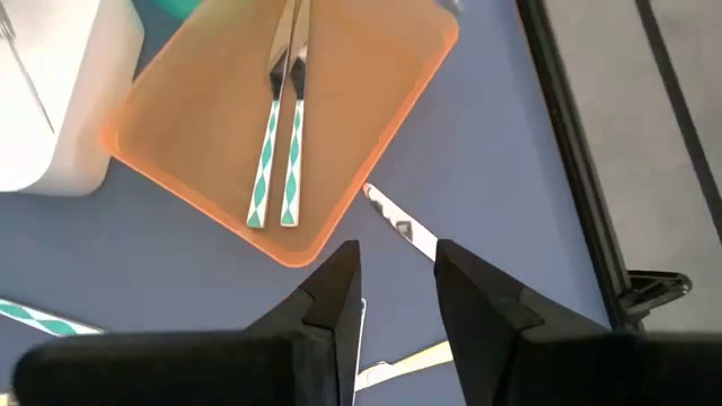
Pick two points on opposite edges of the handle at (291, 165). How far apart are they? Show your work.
Physical span ≈ 10.7 cm
Edge pixels: (289, 227), (294, 113)
Apparent span = √((294 - 289)² + (227 - 113)²) = 114 px
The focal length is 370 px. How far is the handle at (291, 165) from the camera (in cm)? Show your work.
Distance = focal length × physical span / apparent span = 370 × 10.7 / 114 = 34.7 cm
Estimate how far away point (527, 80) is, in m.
0.392
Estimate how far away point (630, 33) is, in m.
1.482
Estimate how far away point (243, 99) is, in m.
0.343
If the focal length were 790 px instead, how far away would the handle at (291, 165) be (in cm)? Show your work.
Distance = focal length × physical span / apparent span = 790 × 10.7 / 114 = 74.1 cm
